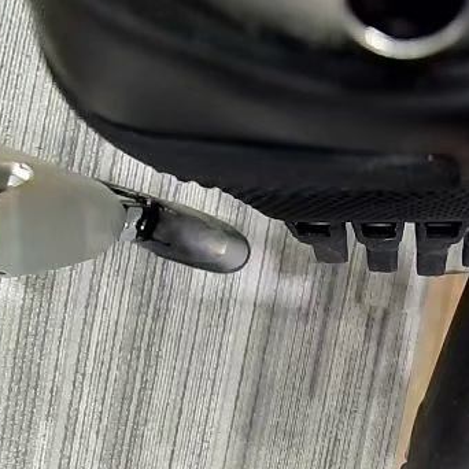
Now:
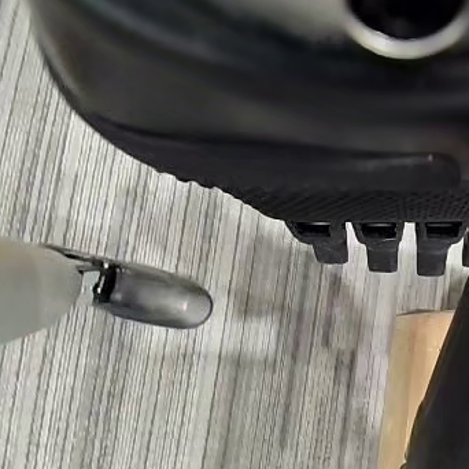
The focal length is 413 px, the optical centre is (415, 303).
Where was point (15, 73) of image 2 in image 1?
hidden
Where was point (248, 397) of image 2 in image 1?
[281, 345]
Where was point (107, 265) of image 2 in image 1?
[150, 203]
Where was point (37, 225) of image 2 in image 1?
[85, 161]
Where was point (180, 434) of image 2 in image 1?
[215, 375]
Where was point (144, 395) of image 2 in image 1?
[183, 335]
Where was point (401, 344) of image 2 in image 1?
[433, 306]
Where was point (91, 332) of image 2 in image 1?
[134, 269]
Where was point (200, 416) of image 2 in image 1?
[235, 359]
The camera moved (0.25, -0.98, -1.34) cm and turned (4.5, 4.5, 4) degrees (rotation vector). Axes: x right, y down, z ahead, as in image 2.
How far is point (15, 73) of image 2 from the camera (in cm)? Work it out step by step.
In image 1: hidden, so can't triangulate
Depth by eye ≈ 47.0 cm
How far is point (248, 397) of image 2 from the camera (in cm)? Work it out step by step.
In image 1: (281, 345)
Lens distortion: small
Corrected for the turn = (281, 345) rotated by (-4.5, -4.5, -4) degrees = (247, 391)
Shift in y = 391 − 397 = -6 px, too small to triangulate
Depth by eye ≈ 56.3 cm
